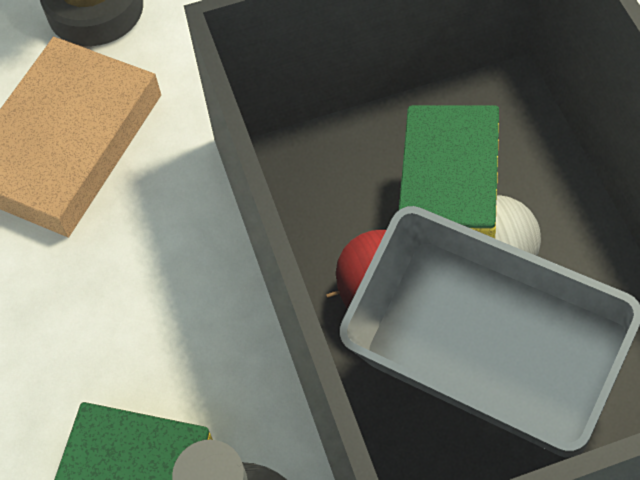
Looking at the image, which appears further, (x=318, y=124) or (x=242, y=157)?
(x=318, y=124)

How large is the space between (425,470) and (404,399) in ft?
0.18

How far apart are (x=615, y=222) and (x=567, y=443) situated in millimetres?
274

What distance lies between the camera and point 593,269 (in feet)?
2.59

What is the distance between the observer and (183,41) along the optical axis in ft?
3.01

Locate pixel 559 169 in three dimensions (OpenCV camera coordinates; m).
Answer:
(0.199, -0.059, 0.833)

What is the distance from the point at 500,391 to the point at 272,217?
198mm

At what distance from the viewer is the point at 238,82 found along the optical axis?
2.593 feet

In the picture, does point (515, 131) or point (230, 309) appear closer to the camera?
point (230, 309)

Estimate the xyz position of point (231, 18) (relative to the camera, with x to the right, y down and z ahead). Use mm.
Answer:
(-64, -160, 726)

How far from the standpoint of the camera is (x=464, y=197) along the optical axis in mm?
719

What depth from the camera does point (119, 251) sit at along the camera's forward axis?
2.674ft

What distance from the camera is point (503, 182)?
2.720ft

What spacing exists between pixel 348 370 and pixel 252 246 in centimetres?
13.1

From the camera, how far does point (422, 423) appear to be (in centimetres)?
73.4

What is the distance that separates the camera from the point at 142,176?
84.9 centimetres

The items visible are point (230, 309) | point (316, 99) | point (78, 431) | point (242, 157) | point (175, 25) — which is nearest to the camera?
point (242, 157)
